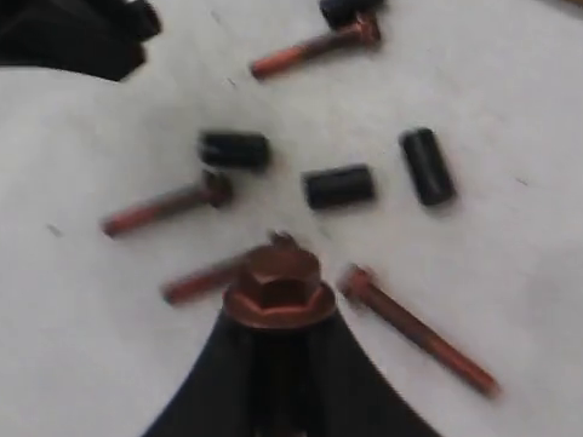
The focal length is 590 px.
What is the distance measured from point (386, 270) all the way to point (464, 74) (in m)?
0.105

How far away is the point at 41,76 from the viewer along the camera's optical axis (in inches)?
12.92

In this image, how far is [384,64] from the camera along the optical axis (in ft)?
0.984

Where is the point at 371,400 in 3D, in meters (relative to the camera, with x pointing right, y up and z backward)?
(0.011, -0.025, -0.084)

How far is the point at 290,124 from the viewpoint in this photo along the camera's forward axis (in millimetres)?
302

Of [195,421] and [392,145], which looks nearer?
[195,421]

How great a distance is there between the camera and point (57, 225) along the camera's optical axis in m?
0.312

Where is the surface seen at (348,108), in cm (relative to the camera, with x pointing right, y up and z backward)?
(2.9, 5.6, -29.9)

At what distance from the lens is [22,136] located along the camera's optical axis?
324mm

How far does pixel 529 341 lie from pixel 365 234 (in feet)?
0.273

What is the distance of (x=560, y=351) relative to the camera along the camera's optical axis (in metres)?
0.263

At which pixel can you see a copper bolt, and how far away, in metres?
[280,294], 0.098 metres

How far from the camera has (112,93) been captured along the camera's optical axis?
0.320m

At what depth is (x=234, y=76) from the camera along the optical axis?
12.25 inches

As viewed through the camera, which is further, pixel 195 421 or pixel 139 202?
pixel 139 202

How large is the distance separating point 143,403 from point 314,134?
15.3 centimetres

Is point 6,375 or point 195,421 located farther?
point 6,375

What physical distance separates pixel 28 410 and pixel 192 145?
0.152 m
